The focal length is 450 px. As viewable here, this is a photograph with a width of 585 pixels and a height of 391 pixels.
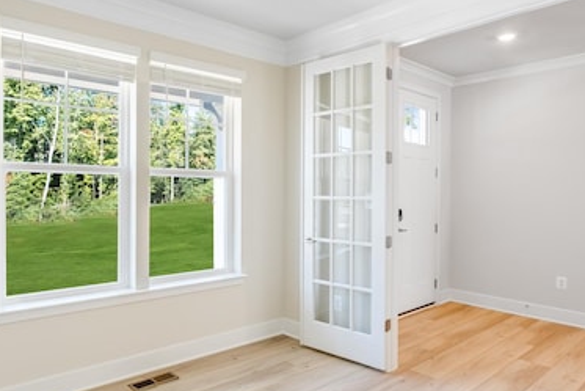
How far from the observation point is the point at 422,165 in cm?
506

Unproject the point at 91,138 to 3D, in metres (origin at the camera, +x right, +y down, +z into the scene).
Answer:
(-1.37, -0.38, 2.89)

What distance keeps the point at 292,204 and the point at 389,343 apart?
4.56 ft

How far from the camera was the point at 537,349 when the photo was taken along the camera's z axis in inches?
156

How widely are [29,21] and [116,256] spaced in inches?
63.3

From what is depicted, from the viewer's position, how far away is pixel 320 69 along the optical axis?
3698 mm

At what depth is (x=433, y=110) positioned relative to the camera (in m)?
5.18

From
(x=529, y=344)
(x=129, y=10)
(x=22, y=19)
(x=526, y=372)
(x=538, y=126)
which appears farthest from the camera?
(x=538, y=126)

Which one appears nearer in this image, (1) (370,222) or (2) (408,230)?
(1) (370,222)

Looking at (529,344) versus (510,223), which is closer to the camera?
(529,344)

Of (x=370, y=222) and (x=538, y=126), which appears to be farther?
(x=538, y=126)

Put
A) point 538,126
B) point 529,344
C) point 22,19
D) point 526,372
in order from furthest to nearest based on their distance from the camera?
1. point 538,126
2. point 529,344
3. point 526,372
4. point 22,19

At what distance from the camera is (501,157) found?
201 inches

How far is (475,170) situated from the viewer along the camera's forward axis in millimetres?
5298

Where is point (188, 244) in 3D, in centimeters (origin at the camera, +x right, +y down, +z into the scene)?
(-115, 53, 478)

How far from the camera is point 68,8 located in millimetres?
2637

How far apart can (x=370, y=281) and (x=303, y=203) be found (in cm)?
87

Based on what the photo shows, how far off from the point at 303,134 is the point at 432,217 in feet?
7.07

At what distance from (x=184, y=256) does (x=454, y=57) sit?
11.1ft

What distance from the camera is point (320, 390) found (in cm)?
296

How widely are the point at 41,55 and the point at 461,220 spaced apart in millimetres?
4618

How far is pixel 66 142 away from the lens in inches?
107

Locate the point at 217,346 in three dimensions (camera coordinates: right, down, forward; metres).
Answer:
(-0.61, 1.20, 3.52)
